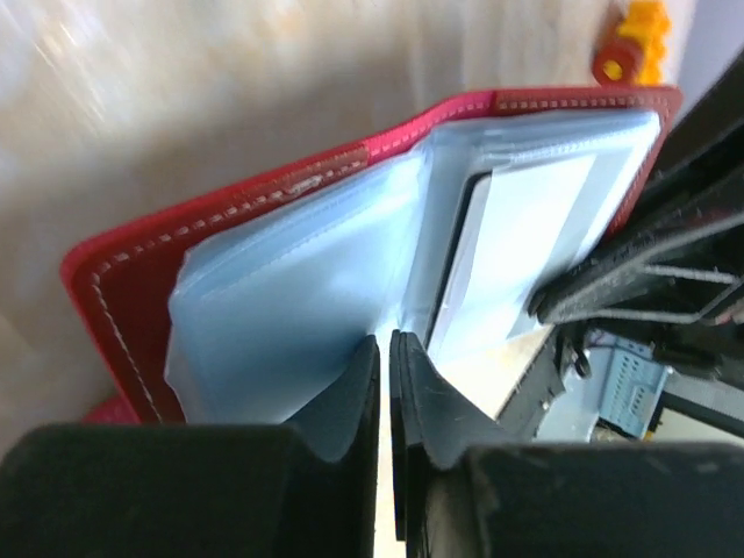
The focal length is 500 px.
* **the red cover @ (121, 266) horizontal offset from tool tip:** left by 1.7 in
